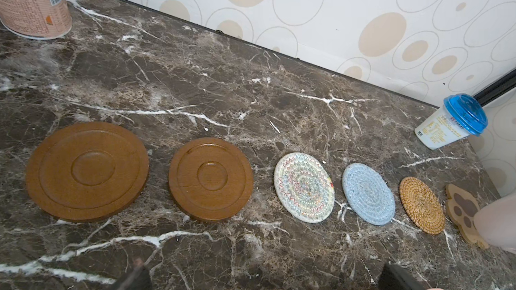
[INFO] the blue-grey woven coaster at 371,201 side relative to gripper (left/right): Right.
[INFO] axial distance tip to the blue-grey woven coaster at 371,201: 252 millimeters.
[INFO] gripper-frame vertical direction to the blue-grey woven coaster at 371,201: Down.
